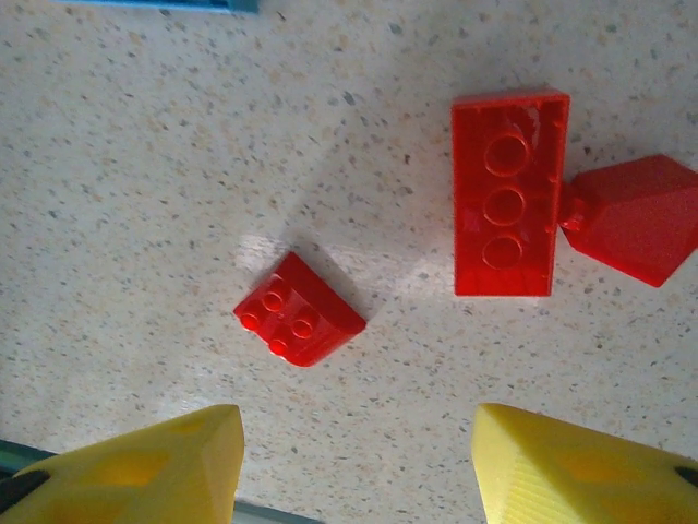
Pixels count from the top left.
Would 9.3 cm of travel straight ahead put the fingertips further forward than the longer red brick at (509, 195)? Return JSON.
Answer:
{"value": true}
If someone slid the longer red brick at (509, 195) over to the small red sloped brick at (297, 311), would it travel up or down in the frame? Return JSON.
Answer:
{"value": "down"}
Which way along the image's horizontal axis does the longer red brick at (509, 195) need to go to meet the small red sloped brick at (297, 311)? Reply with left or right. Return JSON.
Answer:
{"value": "left"}
